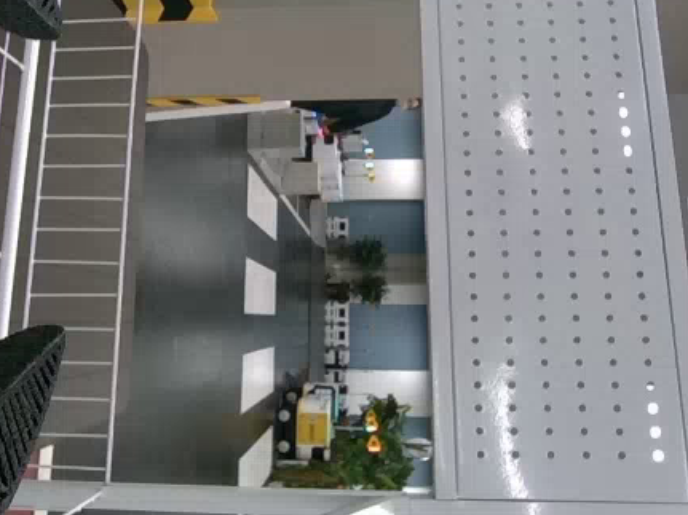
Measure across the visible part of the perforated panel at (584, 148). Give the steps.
Physical size ~ 19.2 cm
Edges: (427, 159), (671, 143)
Apparent size = sqrt((671 - 427)**2 + (159 - 143)**2) = 245 px
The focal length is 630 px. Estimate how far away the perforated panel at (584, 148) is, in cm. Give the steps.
Distance from the camera = focal length * physical size / apparent size = 630 * 19.2 / 245 = 49.4 cm
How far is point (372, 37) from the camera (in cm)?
187.5
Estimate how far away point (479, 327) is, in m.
0.472
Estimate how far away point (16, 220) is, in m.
0.530
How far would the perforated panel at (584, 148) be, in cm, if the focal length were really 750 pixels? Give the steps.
Distance from the camera = focal length * physical size / apparent size = 750 * 19.2 / 245 = 58.8 cm
